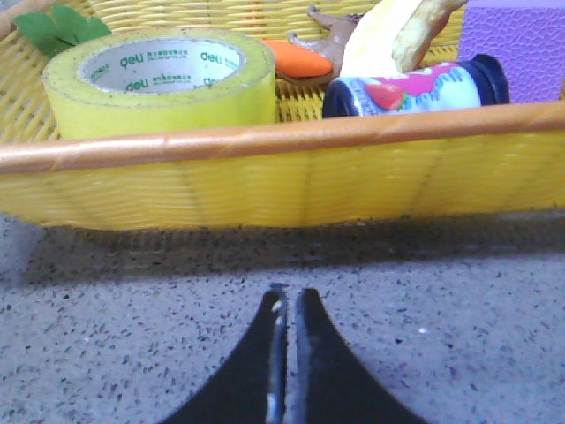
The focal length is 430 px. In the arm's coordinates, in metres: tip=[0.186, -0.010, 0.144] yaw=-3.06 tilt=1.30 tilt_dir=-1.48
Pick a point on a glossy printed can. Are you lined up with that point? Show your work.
Glossy printed can: at (415, 86)
Spot straight below the gripper: (293, 395)
Offset right in the picture ~ 0.063 m
Offset up in the picture ~ 0.115 m
Picture right, in the arm's axes = (cos(yaw), sin(yaw)) = (cos(-3.06), sin(-3.06)) = (-0.997, -0.082)
Picture up, in the arm's axes = (-sin(yaw), cos(yaw)) = (0.082, -0.997)
Move = offset right * picture right + offset up * picture up = 0.063 * (-0.997, -0.082) + 0.115 * (0.082, -0.997) = (-0.053, -0.120) m
Goal = tip + move = (0.186, -0.010) + (-0.053, -0.120) = (0.133, -0.130) m
Length of the move = sqrt((-0.053)**2 + (-0.120)**2) = 0.131 m
Lined up (within 0.02 m)? 0.131 >= 0.02, so no
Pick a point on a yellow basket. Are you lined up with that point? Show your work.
Yellow basket: at (266, 181)
Spot straight below the gripper: (293, 395)
Offset right in the picture ~ -0.006 m
Offset up in the picture ~ 0.050 m
Picture right, in the arm's axes = (cos(yaw), sin(yaw)) = (cos(-3.06), sin(-3.06)) = (-0.997, -0.082)
Picture up, in the arm's axes = (-sin(yaw), cos(yaw)) = (0.082, -0.997)
Move = offset right * picture right + offset up * picture up = -0.006 * (-0.997, -0.082) + 0.050 * (0.082, -0.997) = (0.010, -0.049) m
Goal = tip + move = (0.186, -0.010) + (0.010, -0.049) = (0.196, -0.059) m
Length of the move = sqrt(0.010**2 + (-0.049)**2) = 0.050 m
Lined up (within 0.02 m)? 0.050 >= 0.02, so no
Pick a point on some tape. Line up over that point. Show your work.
Tape: at (160, 81)
Spot straight below the gripper: (293, 395)
Offset right in the picture ~ -0.073 m
Offset up in the picture ~ 0.180 m
Picture right, in the arm's axes = (cos(yaw), sin(yaw)) = (cos(-3.06), sin(-3.06)) = (-0.997, -0.082)
Picture up, in the arm's axes = (-sin(yaw), cos(yaw)) = (0.082, -0.997)
Move = offset right * picture right + offset up * picture up = -0.073 * (-0.997, -0.082) + 0.180 * (0.082, -0.997) = (0.088, -0.173) m
Goal = tip + move = (0.186, -0.010) + (0.088, -0.173) = (0.274, -0.183) m
Length of the move = sqrt(0.088**2 + (-0.173)**2) = 0.194 m
Lined up already (within 0.02 m)? 0.194 >= 0.02, so no
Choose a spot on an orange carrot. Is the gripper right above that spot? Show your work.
Orange carrot: at (299, 59)
Spot straight below the gripper: (293, 395)
Offset right in the picture ~ 0.014 m
Offset up in the picture ~ 0.224 m
Picture right, in the arm's axes = (cos(yaw), sin(yaw)) = (cos(-3.06), sin(-3.06)) = (-0.997, -0.082)
Picture up, in the arm's axes = (-sin(yaw), cos(yaw)) = (0.082, -0.997)
Move = offset right * picture right + offset up * picture up = 0.014 * (-0.997, -0.082) + 0.224 * (0.082, -0.997) = (0.004, -0.224) m
Goal = tip + move = (0.186, -0.010) + (0.004, -0.224) = (0.190, -0.234) m
Length of the move = sqrt(0.004**2 + (-0.224)**2) = 0.224 m
Lined up (within 0.02 m)? 0.224 >= 0.02, so no
